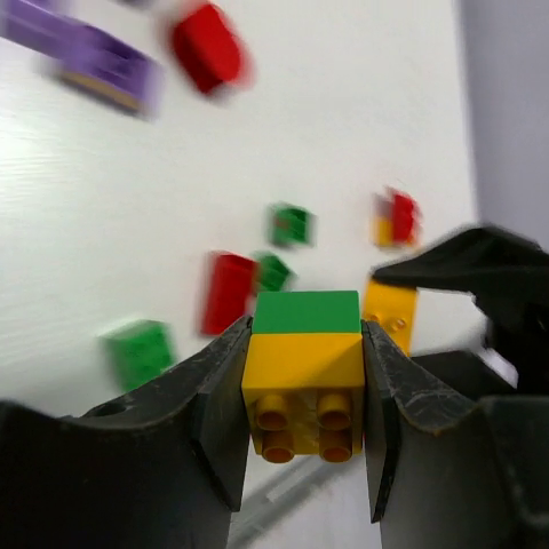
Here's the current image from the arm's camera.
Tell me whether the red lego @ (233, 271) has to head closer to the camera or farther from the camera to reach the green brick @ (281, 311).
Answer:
closer
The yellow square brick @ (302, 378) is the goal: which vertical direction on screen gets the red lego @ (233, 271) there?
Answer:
down
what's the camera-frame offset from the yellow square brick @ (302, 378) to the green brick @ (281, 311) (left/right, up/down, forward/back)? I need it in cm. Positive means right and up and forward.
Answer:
[-0.7, 1.6, 1.9]
